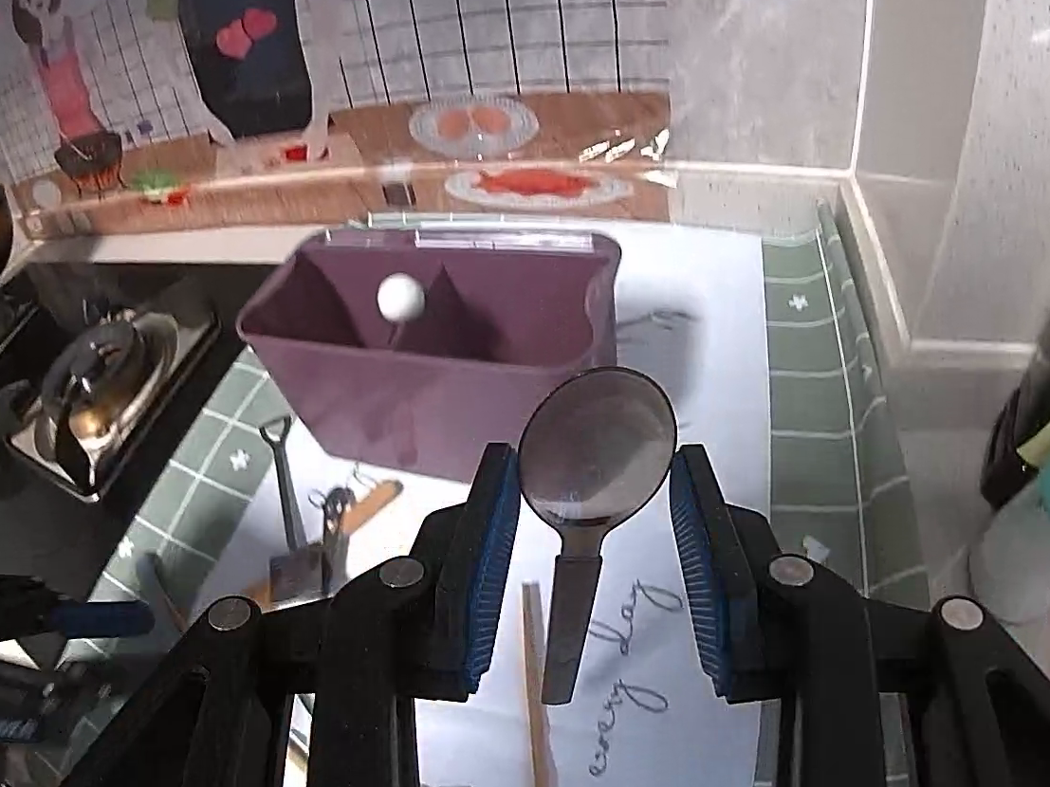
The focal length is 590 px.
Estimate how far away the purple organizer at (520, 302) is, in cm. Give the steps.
True size ≈ 13.3 cm
Edge pixels: (421, 473), (430, 230)
Size in the image = √((430 − 421)² + (473 − 230)²) = 243 px
Distance = focal length × true size ÷ size in the image = 590 × 13.3 ÷ 243 = 32.3 cm
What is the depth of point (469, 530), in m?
0.089
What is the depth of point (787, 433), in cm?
31.6
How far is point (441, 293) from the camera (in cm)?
30.3
